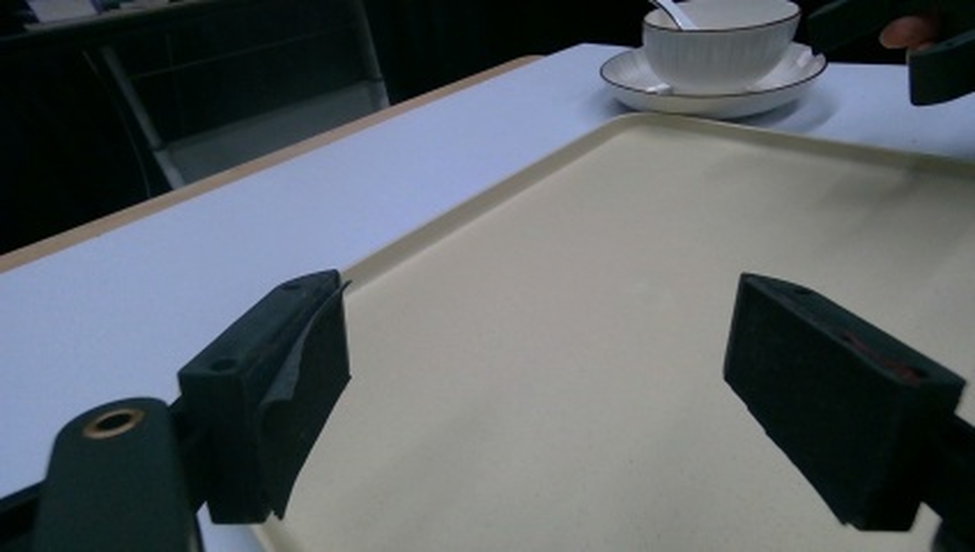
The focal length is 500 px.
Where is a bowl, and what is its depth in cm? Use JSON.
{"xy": [709, 60], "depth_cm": 37.6}
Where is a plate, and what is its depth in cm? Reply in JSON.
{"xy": [776, 88], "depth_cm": 36.8}
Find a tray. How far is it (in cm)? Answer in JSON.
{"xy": [539, 428], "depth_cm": 19.1}
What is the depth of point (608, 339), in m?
0.225
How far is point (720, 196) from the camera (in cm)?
30.9
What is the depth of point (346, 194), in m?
0.384
